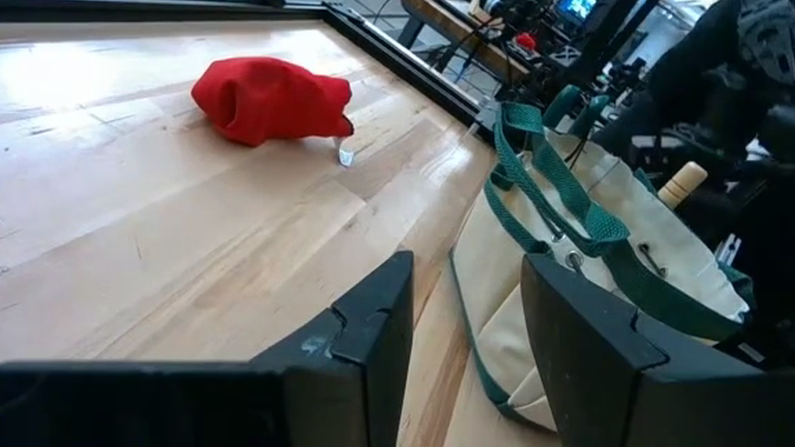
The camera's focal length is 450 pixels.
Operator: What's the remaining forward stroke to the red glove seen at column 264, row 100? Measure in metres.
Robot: 0.255
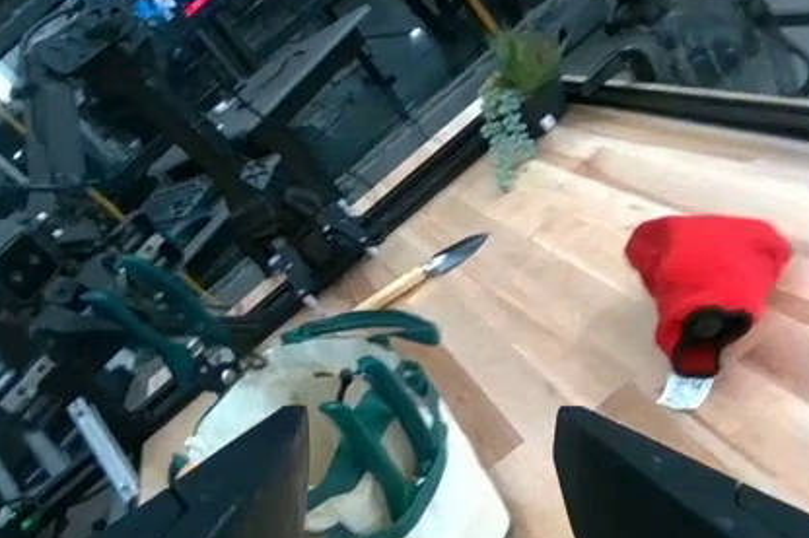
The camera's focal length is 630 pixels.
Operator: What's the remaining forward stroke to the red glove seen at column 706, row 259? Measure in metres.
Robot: 0.284
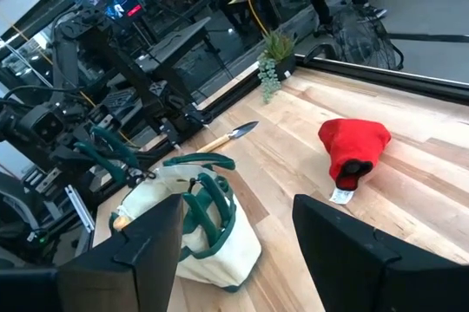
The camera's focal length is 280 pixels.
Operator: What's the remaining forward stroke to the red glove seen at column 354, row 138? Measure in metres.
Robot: 0.284
